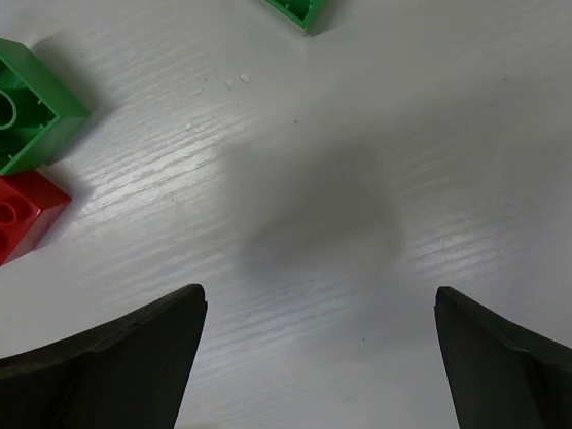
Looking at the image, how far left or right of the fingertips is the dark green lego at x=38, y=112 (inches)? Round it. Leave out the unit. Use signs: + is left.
4

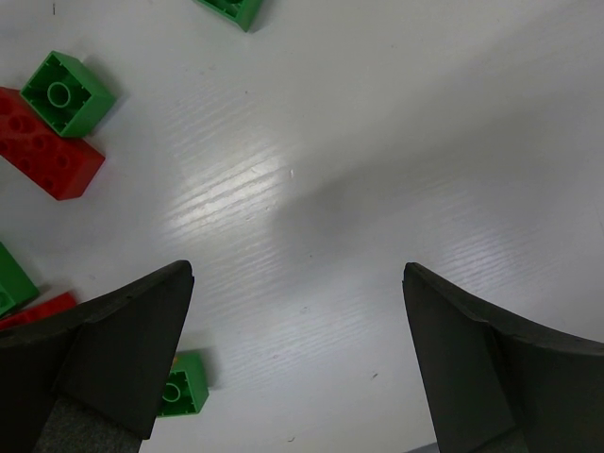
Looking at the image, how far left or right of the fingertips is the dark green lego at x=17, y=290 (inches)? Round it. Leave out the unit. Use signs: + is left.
7

